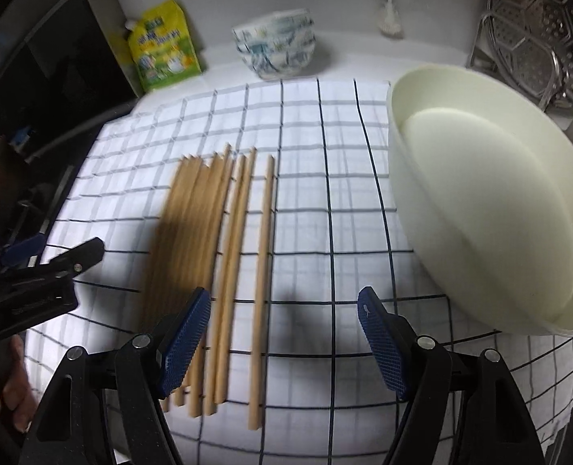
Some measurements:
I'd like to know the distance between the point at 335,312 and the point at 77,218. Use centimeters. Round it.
33 centimeters
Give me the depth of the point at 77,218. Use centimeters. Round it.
25 centimeters
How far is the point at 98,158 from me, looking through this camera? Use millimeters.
297 millimeters
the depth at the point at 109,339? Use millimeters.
174 millimeters
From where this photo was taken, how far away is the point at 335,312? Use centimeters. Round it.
17 centimeters
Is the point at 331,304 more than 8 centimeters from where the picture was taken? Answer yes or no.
Yes
